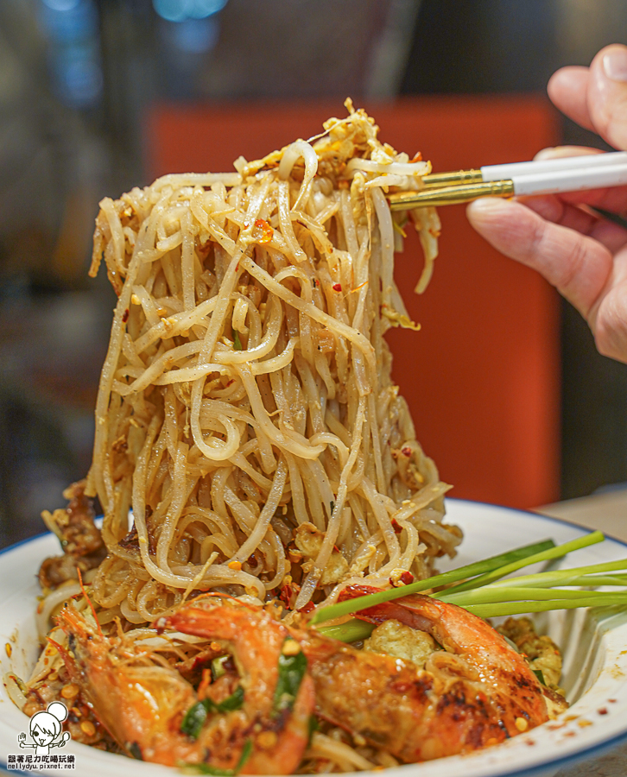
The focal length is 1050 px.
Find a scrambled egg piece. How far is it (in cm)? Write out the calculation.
Pixel: (535, 649)
Endpoints: (509, 618), (560, 691)
Apparent size = sqrt((560 - 509)**2 + (691 - 618)**2) = 89 px
Physical size ~ 3.1 cm
Depth = focal length * physical size / apparent size = 1050 * 3.1 / 89 = 36.6 cm
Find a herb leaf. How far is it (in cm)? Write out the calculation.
Pixel: (288, 679)
Endpoints: (277, 714), (297, 643)
Apparent size = sqrt((297 - 277)**2 + (714 - 643)**2) = 74 px
Physical size ~ 1.9 cm
Depth = focal length * physical size / apparent size = 1050 * 1.9 / 74 = 27.0 cm
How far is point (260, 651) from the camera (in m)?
0.277
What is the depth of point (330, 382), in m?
0.350
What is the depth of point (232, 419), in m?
0.337
